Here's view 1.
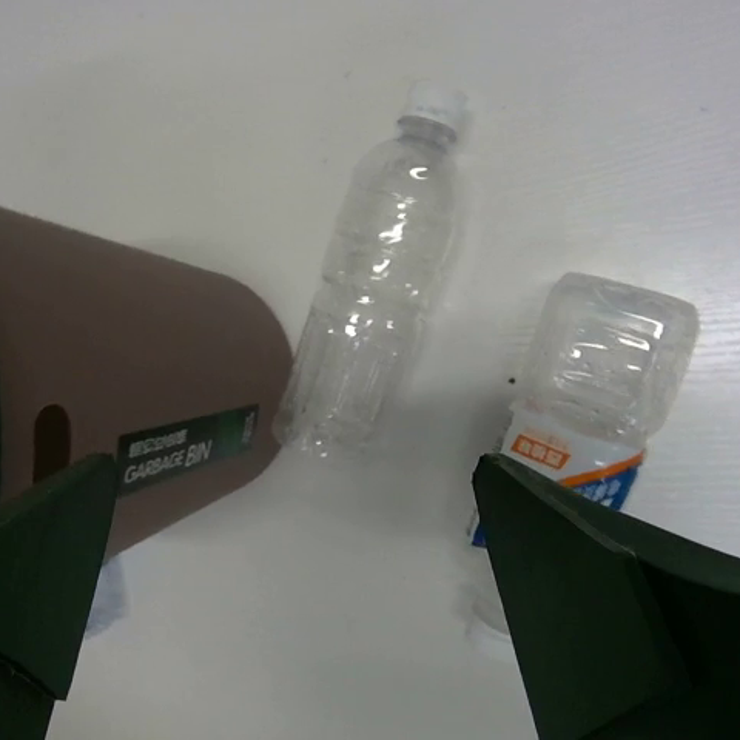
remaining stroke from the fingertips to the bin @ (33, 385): 4.2 cm
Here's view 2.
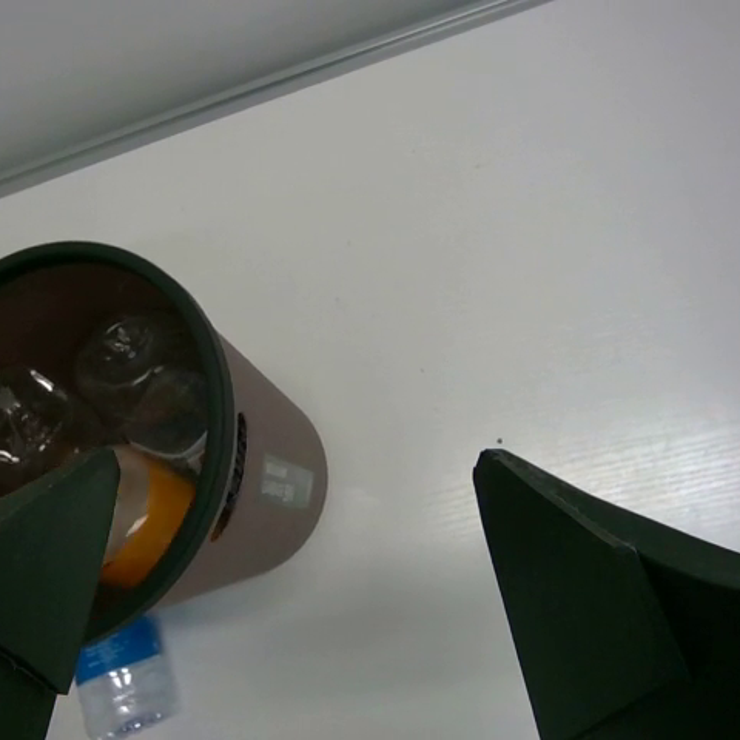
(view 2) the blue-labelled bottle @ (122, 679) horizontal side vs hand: Left
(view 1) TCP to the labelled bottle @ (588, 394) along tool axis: 9.6 cm
